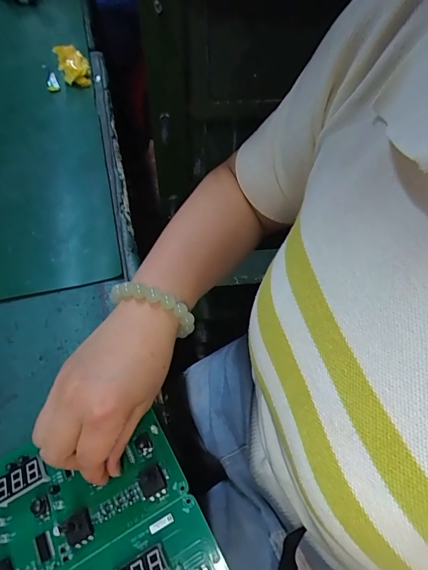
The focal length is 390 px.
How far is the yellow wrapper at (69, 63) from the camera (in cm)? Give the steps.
Edges: (67, 44), (82, 87)
Real size ≈ 7.8 cm
Size in the image = √((82 − 67)² + (87 − 44)²) = 46 px
Distance from the camera = focal length × real size ÷ size in the image = 390 × 7.8 ÷ 46 = 66.1 cm
